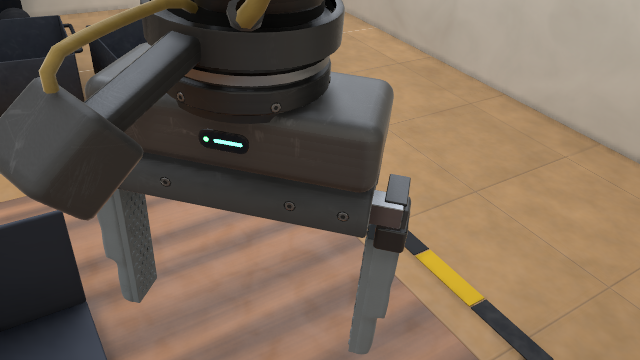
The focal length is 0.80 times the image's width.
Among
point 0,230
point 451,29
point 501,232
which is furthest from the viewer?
point 451,29

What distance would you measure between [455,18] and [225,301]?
118.47 inches

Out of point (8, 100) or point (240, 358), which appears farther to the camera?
point (8, 100)

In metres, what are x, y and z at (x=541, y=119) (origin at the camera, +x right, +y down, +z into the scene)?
(1.157, -0.316, 2.704)

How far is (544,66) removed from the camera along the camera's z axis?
2.678 meters

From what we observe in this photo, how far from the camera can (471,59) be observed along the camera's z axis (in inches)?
120.92

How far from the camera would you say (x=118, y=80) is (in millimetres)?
140

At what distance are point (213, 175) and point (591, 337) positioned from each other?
165.0cm

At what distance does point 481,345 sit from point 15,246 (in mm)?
1385

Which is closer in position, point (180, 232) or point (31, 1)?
point (180, 232)

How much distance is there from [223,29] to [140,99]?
33 millimetres

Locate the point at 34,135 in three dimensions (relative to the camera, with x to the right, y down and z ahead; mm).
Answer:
(-64, -10, 117)

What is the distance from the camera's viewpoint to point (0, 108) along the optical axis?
7.495 ft

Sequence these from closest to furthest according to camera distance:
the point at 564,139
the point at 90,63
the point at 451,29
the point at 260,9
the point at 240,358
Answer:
the point at 260,9 < the point at 240,358 < the point at 564,139 < the point at 90,63 < the point at 451,29

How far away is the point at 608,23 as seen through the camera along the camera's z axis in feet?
7.710

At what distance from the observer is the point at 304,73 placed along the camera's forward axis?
17.3cm

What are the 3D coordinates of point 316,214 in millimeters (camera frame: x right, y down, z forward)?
(-1, 13, 196)

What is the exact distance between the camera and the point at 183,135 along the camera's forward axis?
0.617 ft

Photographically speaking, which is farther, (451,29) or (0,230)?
(451,29)

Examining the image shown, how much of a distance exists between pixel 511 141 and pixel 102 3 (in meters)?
2.850

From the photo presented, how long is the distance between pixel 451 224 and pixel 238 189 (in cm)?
181.3

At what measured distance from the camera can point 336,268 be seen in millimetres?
463

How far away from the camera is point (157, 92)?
0.144m
